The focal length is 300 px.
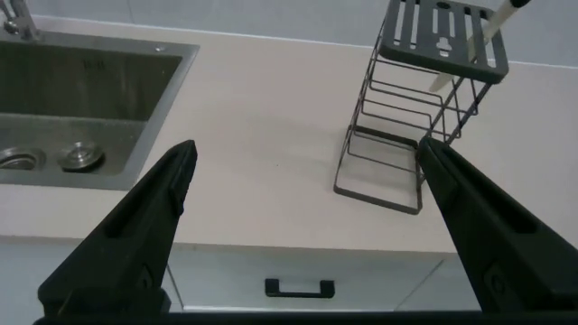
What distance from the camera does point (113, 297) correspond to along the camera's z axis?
0.211 ft

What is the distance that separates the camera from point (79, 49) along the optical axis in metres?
0.600

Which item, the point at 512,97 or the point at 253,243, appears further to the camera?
the point at 512,97

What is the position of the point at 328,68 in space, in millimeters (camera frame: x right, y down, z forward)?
(88, -222, 658)

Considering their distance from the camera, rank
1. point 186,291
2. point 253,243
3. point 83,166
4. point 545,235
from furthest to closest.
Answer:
point 83,166
point 186,291
point 253,243
point 545,235

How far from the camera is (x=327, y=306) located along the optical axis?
1.604ft

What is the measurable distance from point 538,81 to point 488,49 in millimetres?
657

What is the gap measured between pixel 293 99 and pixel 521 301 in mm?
507

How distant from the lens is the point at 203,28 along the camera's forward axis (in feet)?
2.368

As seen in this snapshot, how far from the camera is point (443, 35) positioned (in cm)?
28.4

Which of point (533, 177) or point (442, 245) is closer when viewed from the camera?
point (442, 245)

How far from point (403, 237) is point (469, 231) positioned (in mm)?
289

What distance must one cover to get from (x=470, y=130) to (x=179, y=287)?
0.562m

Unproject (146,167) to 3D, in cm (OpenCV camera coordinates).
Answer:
(-18.9, 0.0, 39.0)

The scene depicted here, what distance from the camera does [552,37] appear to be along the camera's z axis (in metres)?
0.779

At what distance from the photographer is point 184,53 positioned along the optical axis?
624mm

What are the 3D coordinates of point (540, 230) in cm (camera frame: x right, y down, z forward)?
(6.7, 1.7, 7.8)

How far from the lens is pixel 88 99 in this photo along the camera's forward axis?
0.659m

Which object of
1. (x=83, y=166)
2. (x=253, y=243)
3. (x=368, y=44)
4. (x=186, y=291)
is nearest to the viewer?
(x=253, y=243)

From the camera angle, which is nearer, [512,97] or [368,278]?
[368,278]

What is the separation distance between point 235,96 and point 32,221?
1.118ft

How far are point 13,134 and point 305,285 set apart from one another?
703 mm

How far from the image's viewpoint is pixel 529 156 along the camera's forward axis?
509mm
